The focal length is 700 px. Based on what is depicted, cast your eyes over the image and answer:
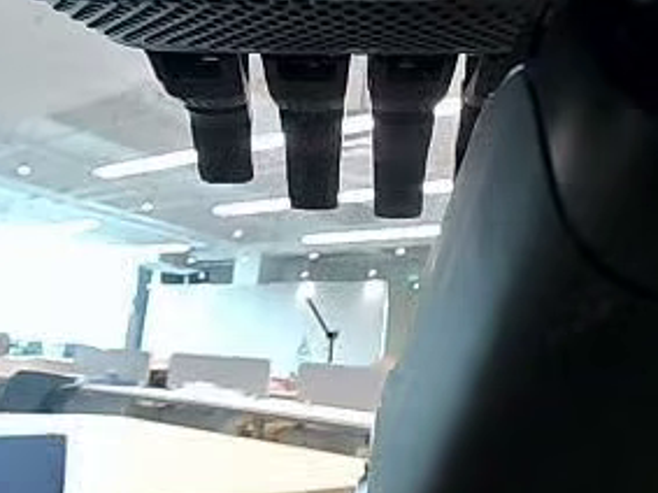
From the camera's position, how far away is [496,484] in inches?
2.64

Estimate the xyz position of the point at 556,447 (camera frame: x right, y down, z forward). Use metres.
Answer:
(0.020, 0.018, 0.063)

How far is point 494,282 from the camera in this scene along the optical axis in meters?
0.062

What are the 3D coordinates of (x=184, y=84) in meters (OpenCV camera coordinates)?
(-0.028, -0.031, 0.135)

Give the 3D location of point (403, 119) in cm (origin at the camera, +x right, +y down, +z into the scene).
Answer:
(1.6, -2.7, 14.8)

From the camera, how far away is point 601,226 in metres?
0.054

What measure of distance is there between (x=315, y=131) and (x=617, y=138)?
0.373 ft

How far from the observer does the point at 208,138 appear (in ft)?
0.544

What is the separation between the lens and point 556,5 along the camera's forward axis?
6.2cm

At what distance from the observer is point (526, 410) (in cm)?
6.3

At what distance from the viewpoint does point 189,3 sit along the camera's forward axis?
0.076 m

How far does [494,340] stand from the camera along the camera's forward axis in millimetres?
63

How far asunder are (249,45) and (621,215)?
5.9 centimetres

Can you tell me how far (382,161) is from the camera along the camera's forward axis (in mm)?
169

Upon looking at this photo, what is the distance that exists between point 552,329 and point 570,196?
1.2cm
